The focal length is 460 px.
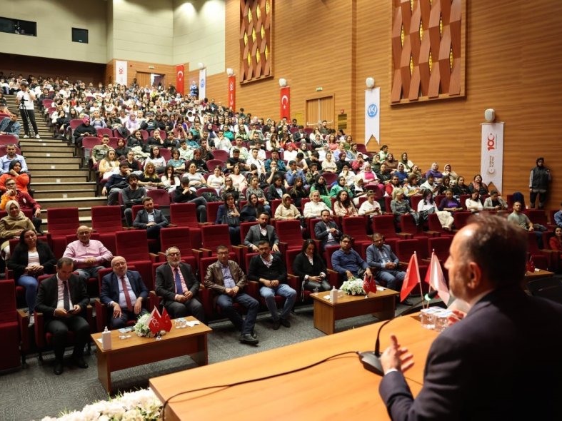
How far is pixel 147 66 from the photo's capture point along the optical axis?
18716 mm

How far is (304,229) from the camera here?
611 cm

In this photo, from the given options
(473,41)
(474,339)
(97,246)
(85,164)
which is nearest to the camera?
(474,339)

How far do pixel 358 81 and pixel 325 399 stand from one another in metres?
11.4

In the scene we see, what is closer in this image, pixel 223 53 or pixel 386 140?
pixel 386 140

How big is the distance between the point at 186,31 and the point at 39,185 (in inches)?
547

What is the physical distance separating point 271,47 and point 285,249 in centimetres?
1063

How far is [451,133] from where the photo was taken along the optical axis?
32.0ft

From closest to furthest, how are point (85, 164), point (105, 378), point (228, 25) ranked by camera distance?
point (105, 378) < point (85, 164) < point (228, 25)

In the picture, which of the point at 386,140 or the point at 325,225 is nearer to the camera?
the point at 325,225

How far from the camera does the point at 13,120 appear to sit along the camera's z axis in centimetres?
799

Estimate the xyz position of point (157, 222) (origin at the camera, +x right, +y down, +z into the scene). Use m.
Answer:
(-1.45, 0.14, 5.33)

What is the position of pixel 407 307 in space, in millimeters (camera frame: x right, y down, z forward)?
(1347, 1032, 4884)

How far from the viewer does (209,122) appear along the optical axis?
1134cm

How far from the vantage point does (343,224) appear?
6119mm

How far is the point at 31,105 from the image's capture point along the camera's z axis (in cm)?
883

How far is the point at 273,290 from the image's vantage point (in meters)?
4.60

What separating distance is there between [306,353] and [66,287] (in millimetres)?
2782

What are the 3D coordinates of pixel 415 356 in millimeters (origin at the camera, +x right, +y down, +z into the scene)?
(456, 496, 1556)

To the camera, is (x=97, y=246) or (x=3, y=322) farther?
(x=97, y=246)

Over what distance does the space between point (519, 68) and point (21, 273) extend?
880 centimetres

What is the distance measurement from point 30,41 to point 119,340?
1803cm

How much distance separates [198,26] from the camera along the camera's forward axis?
18.1 meters
